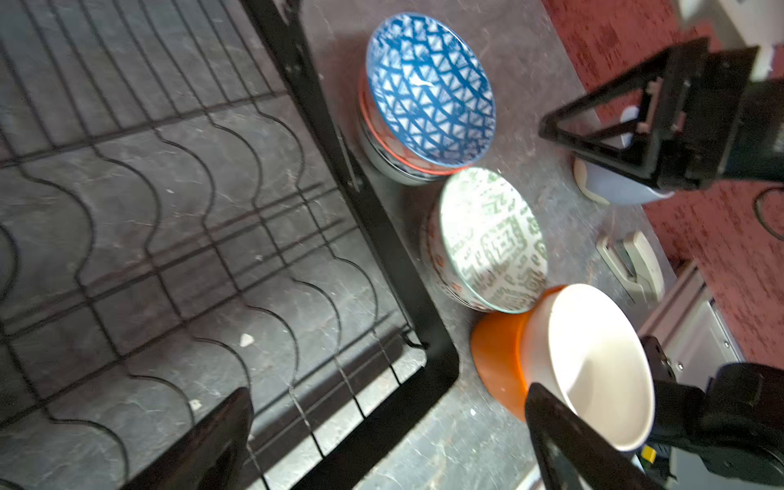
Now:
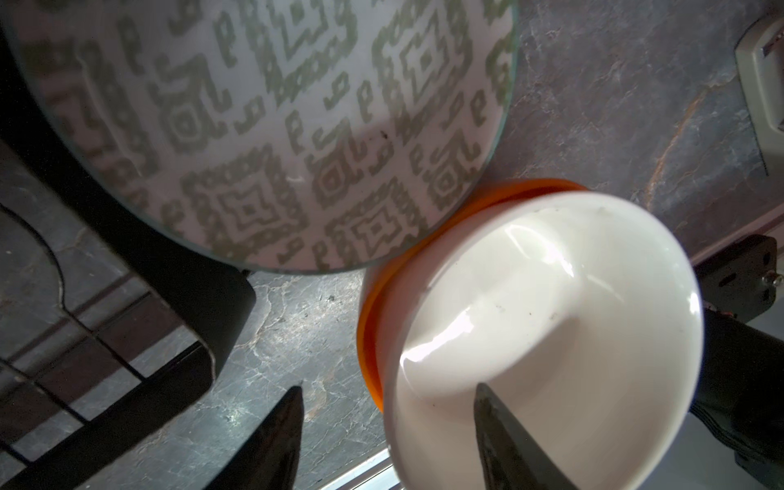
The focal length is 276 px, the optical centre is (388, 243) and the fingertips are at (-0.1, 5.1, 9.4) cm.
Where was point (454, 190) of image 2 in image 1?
[538, 287]
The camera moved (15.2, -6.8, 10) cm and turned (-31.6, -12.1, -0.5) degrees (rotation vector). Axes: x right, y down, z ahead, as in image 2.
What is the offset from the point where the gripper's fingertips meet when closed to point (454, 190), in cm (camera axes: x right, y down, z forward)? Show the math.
Match in image 1: (538, 287)
Lens distortion: small
Without the rotation = (538, 287) rotated by (31.6, 12.1, 0.5) degrees = (641, 124)
Disparity in x = 641 − 454 = 187 px
Pixels from centre = 641 − 388 = 253 px
Depth = (focal length × move right − pixels from centre × move ahead) ÷ disparity = (276 × 15.2 − 253 × 10) ÷ 187 = (4195.2 − 2530) ÷ 187 = 1665.2 ÷ 187 = 8.9 cm
Right of the camera = (x − centre x) × depth ÷ focal length = (454 − 388) × 8.9 ÷ 276 = 2.1 cm
Down from the camera = (y − centre y) × depth ÷ focal length = (190 − 243) × 8.9 ÷ 276 = -1.7 cm
From the fingertips = (right, down, depth) − fingertips = (2.1, -1.7, 8.9) − (-0.1, 5.1, 9.4) = (2.2, -6.8, -0.5) cm
Between the fingers? no
